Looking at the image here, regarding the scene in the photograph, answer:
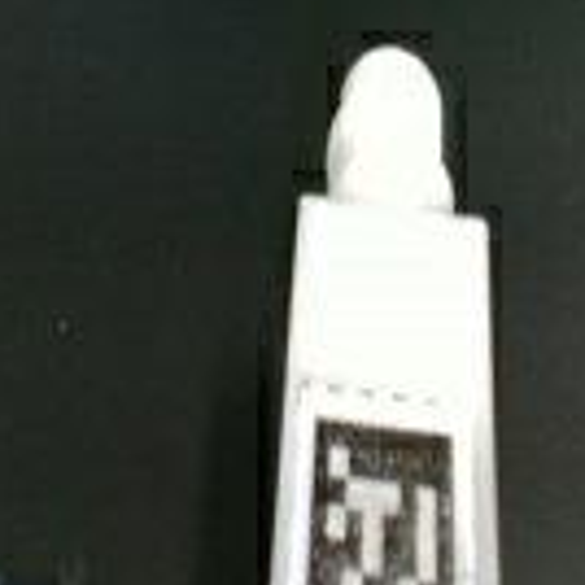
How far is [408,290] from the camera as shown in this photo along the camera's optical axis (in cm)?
10.2

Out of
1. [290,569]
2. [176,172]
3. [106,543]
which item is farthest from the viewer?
[176,172]

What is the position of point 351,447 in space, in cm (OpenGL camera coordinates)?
(0.8, -1.2, -9.4)

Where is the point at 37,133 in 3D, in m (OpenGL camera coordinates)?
(-0.056, 0.020, -0.156)

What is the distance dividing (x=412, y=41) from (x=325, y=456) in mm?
86

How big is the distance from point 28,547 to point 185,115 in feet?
0.201

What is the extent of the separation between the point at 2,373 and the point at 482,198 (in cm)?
9.9

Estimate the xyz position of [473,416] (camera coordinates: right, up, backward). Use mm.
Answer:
(25, -10, -95)

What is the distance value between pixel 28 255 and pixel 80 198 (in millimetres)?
12

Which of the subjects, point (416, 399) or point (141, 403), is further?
point (141, 403)

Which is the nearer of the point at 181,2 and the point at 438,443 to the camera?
the point at 438,443

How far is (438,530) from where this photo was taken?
90 mm

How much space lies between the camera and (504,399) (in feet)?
0.433

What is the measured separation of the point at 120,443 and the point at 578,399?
88 millimetres

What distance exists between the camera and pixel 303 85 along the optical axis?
0.521 ft

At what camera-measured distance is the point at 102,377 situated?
0.445ft

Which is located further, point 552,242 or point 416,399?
point 552,242

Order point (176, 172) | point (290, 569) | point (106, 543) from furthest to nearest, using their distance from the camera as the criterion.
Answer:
point (176, 172) → point (106, 543) → point (290, 569)

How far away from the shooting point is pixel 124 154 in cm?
15.3

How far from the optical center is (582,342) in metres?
0.135

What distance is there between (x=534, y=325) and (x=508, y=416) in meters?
0.014

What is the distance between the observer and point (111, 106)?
158 millimetres

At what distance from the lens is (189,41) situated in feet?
0.538
